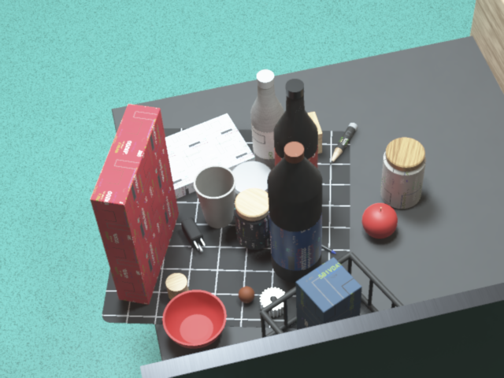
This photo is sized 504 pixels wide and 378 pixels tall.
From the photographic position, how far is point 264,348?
103.9cm

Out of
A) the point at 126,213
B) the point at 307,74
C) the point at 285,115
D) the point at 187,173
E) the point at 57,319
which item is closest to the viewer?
the point at 126,213

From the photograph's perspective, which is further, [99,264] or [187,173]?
[99,264]

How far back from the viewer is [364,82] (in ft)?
6.70

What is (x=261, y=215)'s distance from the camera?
1.73 m

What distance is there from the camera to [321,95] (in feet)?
6.65

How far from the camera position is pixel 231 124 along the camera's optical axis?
6.396ft

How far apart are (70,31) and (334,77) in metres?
1.36

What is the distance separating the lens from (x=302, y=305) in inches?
61.09

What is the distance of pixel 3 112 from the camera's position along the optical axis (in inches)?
116.80

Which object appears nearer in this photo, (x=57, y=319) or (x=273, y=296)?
(x=273, y=296)

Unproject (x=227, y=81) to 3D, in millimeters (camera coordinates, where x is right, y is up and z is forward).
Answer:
(-74, 319, 3000)

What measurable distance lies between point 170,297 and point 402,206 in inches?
17.70

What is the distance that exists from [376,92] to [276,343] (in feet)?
3.50

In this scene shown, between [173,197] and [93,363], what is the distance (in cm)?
80.0

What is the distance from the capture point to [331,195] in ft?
6.14

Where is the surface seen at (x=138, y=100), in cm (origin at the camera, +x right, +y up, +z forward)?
(-33.2, 26.0, 297.0)
